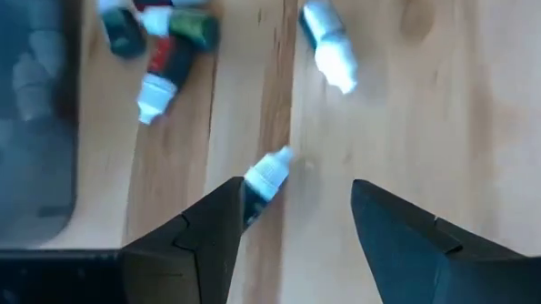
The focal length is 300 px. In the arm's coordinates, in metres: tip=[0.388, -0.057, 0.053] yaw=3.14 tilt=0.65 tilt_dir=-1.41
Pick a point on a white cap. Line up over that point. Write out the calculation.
White cap: at (265, 177)
Spot straight below the gripper: (307, 204)
Gap right in the picture ≈ -0.020 m
Gap up in the picture ≈ 0.013 m
Picture right, in the arm's axes = (cos(yaw), sin(yaw)) = (cos(3.14), sin(3.14)) = (-1.000, 0.002)
Picture up, in the arm's axes = (-sin(yaw), cos(yaw)) = (-0.002, -1.000)
Move = gap right · picture right + gap up · picture up = -0.020 · (-1.000, 0.002) + 0.013 · (-0.002, -1.000) = (0.020, -0.013) m
Goal = tip + move = (0.388, -0.057) + (0.020, -0.013) = (0.408, -0.070) m
Length of the move = √(0.020² + (-0.013)²) = 0.024 m
Lined up already (within 0.02 m)? 0.024 ≥ 0.02, so no
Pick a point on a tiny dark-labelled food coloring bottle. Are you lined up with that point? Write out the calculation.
Tiny dark-labelled food coloring bottle: at (166, 21)
Spot straight below the gripper: (307, 204)
Gap right in the picture ≈ -0.075 m
Gap up in the picture ≈ 0.102 m
Picture right, in the arm's axes = (cos(yaw), sin(yaw)) = (cos(3.14), sin(3.14)) = (-1.000, 0.002)
Picture up, in the arm's axes = (-sin(yaw), cos(yaw)) = (-0.002, -1.000)
Move = gap right · picture right + gap up · picture up = -0.075 · (-1.000, 0.002) + 0.102 · (-0.002, -1.000) = (0.075, -0.102) m
Goal = tip + move = (0.388, -0.057) + (0.075, -0.102) = (0.463, -0.159) m
Length of the move = √(0.075² + (-0.102)²) = 0.127 m
Lined up (within 0.02 m)? 0.127 ≥ 0.02, so no
